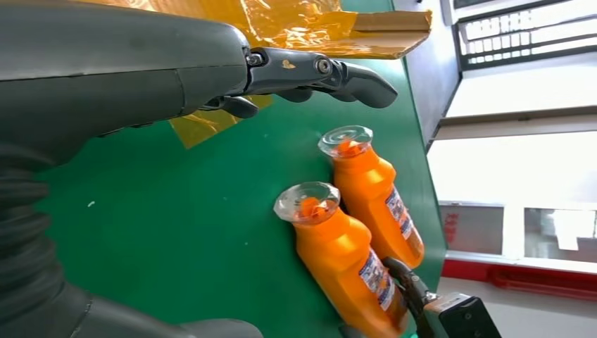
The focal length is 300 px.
From where this photo was taken, how far away is the point at (49, 207)? [cm] Leave out the unit.

11.5

